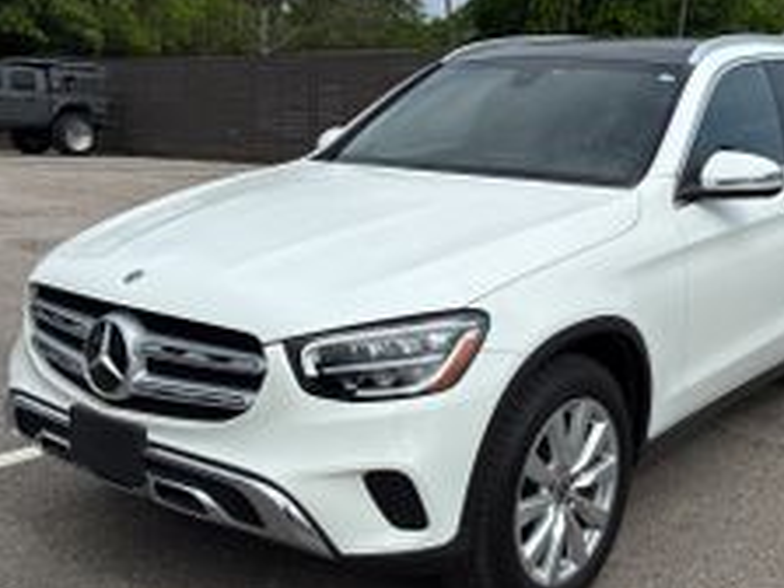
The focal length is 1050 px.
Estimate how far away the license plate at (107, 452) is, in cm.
273.6
